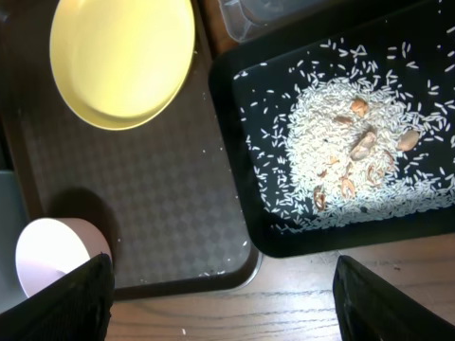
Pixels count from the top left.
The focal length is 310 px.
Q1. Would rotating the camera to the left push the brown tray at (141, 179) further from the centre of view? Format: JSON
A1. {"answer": "no"}

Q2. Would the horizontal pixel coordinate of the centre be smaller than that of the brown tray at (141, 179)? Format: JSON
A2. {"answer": "no"}

